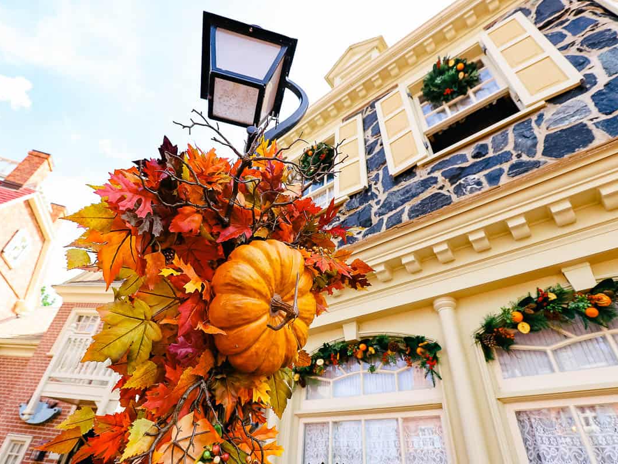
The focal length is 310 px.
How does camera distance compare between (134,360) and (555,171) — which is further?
(555,171)

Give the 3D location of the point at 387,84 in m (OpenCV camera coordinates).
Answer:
(1.34, -2.55, 5.37)

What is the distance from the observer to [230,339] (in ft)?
2.93

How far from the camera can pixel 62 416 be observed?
688 centimetres

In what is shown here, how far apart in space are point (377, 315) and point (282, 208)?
227 centimetres

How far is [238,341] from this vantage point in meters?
0.89

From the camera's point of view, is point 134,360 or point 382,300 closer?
point 134,360

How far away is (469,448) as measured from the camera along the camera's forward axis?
2.15m

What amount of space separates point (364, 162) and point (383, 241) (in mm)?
1817

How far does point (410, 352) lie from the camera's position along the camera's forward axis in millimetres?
2745

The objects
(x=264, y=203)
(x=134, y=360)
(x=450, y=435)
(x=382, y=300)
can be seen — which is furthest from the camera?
(x=382, y=300)

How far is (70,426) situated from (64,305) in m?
9.85

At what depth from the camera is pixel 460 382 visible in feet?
7.81

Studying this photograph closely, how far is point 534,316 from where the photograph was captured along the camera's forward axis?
2.31m

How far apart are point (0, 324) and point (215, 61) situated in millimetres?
14298

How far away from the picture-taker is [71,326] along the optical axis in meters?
7.84

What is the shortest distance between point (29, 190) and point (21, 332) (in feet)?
17.4

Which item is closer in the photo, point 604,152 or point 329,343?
point 604,152

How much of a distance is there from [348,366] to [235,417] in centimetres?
250

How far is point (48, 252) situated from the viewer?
1308 centimetres

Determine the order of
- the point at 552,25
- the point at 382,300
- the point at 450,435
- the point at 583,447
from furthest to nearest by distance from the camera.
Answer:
the point at 552,25 → the point at 382,300 → the point at 450,435 → the point at 583,447

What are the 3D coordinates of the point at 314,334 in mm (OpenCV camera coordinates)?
(53, 1179, 3543)

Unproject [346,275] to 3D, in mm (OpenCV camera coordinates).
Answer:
(151, 179, 1276)
